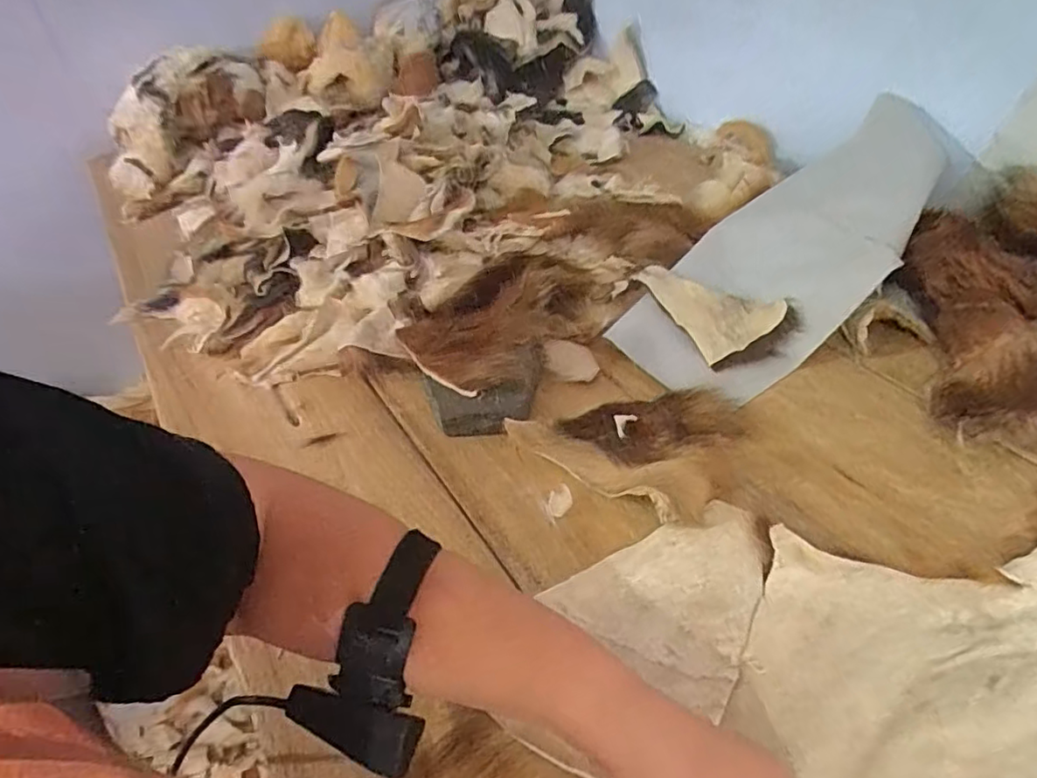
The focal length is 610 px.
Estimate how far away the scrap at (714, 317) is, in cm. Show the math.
Endpoints: (650, 266), (727, 359)
Real span ~ 13.5 cm
Apparent span = sqrt((727 - 650)**2 + (359 - 266)**2) = 121 px
Distance = focal length * real span / apparent span = 610 * 13.5 / 121 = 68.1 cm
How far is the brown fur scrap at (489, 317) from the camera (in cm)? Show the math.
Endpoints: (422, 372), (588, 272)
Real span ~ 22.5 cm
Apparent span = sqrt((588 - 422)**2 + (372 - 272)**2) = 194 px
Distance = focal length * real span / apparent span = 610 * 22.5 / 194 = 70.7 cm
